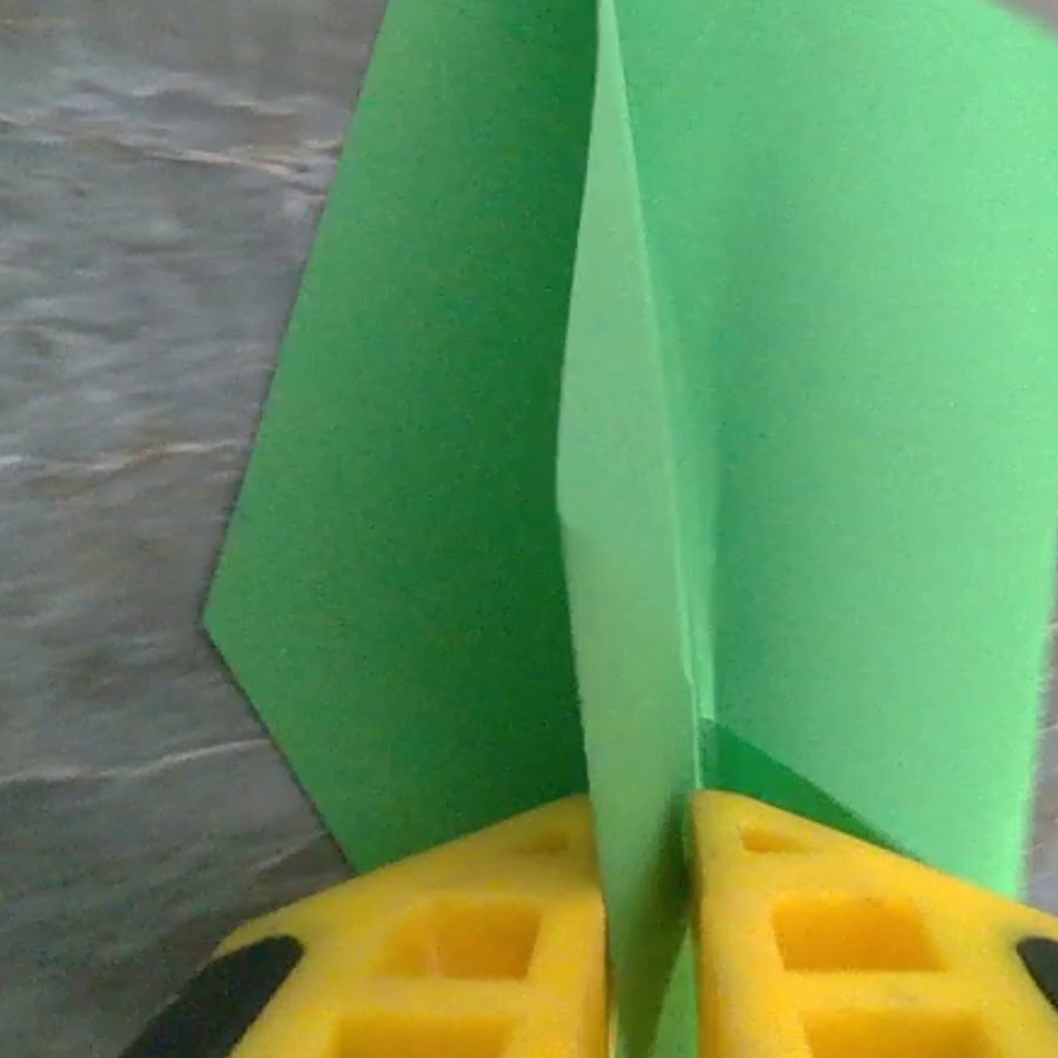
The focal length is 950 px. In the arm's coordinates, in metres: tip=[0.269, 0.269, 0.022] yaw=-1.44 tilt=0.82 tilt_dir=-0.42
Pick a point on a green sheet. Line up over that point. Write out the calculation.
Green sheet: at (687, 326)
Going straight down, the gripper lands at: (661, 839)
Gap right in the picture: about 0.008 m
Gap up in the picture: about 0.058 m
Picture right, in the arm's axes = (cos(yaw), sin(yaw)) = (cos(-1.44), sin(-1.44)) = (0.130, -0.991)
Picture up, in the arm's axes = (-sin(yaw), cos(yaw)) = (0.991, 0.130)
Move = gap right * picture right + gap up * picture up = 0.008 * (0.130, -0.991) + 0.058 * (0.991, 0.130) = (0.059, 0.000) m
Target = tip + move = (0.269, 0.269) + (0.059, 0.000) = (0.328, 0.269) m
Length of the move = sqrt(0.059^2 + 0.000^2) = 0.059 m
Lined up before the move (within 0.02 m)? 0.059 >= 0.02, so no
